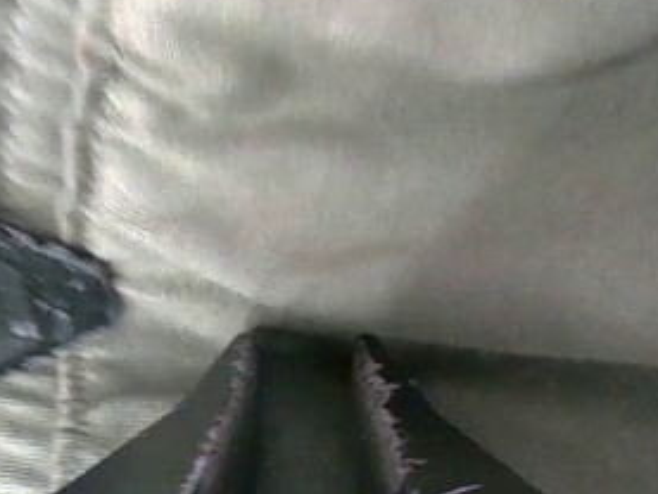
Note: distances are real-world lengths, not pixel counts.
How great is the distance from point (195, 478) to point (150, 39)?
7.9 cm

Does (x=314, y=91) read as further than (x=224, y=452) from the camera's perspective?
Yes

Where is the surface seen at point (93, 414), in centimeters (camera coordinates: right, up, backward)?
(-4.5, -3.1, -16.7)

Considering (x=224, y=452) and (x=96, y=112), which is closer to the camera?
(x=224, y=452)

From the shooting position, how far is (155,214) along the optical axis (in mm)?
148

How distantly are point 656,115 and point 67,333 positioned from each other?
10.1 cm

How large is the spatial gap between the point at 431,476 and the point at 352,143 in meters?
0.06

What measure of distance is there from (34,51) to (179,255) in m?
0.04

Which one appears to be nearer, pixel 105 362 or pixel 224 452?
pixel 224 452

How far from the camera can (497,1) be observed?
124 mm

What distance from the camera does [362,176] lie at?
13.6 centimetres

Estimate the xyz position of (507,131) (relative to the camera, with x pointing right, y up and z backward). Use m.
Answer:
(0.024, 0.017, -0.130)

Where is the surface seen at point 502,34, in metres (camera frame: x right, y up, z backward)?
(0.023, 0.029, -0.125)

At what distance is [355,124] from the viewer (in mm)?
134

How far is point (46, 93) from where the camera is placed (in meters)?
0.15

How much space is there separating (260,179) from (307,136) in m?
0.01

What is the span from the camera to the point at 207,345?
0.15 m

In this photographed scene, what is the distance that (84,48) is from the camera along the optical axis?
14.8 cm

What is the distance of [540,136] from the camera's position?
0.424ft

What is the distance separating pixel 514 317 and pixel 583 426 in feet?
0.06

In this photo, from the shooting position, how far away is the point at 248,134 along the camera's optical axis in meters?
0.14
